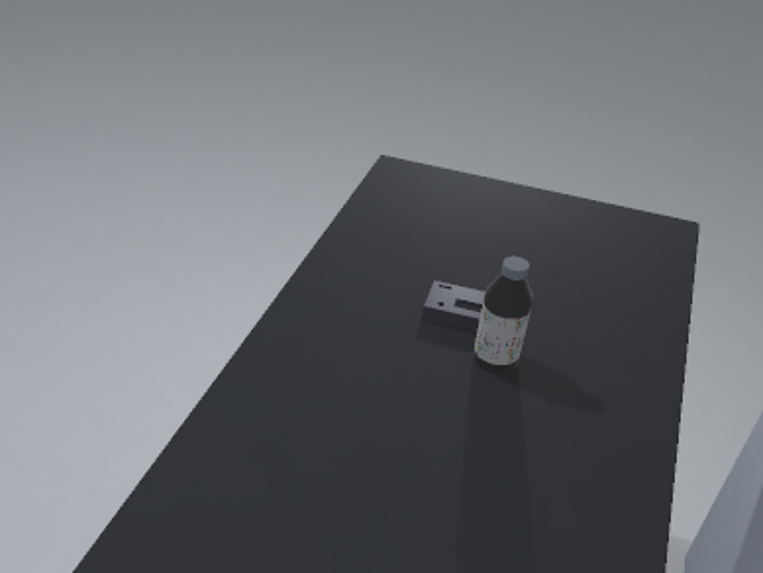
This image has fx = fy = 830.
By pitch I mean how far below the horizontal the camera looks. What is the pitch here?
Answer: 37 degrees
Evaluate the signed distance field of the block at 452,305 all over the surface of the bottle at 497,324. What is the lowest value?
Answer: 0.020 m
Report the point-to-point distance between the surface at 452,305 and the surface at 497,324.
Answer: 0.123 m
